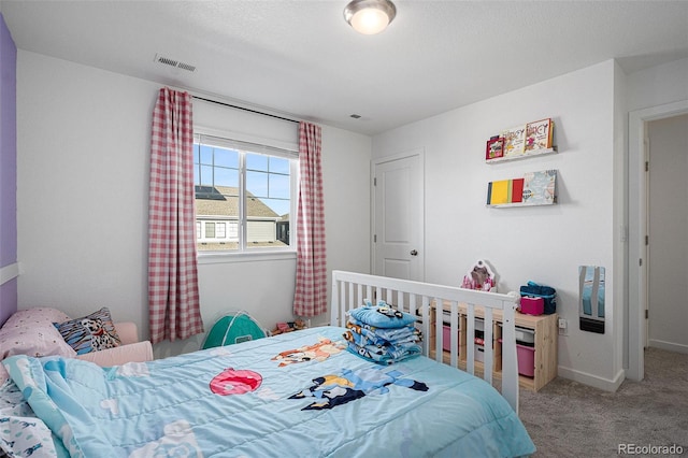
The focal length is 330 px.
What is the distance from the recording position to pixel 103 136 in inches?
105

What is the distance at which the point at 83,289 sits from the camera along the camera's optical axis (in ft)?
8.42

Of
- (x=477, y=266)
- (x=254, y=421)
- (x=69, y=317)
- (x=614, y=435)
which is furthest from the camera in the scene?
(x=477, y=266)

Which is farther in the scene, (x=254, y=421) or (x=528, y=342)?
(x=528, y=342)

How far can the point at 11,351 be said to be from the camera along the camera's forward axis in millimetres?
1479

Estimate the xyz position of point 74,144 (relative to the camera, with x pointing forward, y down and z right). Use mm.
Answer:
(2555, -647, -2065)

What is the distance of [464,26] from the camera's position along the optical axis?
2.11 m

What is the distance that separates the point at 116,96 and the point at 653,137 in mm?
5152

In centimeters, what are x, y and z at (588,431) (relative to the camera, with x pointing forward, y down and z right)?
(201, 122, 148)

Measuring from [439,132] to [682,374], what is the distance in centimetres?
303

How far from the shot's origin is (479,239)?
334 cm

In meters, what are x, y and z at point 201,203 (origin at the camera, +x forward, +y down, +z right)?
(3.26, -0.25, -1.39)

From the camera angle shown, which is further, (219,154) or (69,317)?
(219,154)

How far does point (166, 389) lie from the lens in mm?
1488

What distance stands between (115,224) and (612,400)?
13.1ft

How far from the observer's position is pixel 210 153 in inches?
129

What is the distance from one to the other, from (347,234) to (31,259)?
2.95 metres

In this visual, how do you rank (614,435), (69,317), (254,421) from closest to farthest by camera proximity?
(254,421) < (614,435) < (69,317)

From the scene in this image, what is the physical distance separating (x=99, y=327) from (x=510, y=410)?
2.41 m

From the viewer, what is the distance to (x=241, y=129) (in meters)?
3.38

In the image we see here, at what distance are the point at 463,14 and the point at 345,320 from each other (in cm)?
221

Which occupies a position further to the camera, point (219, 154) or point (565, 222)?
point (219, 154)

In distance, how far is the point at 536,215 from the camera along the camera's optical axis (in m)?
2.93
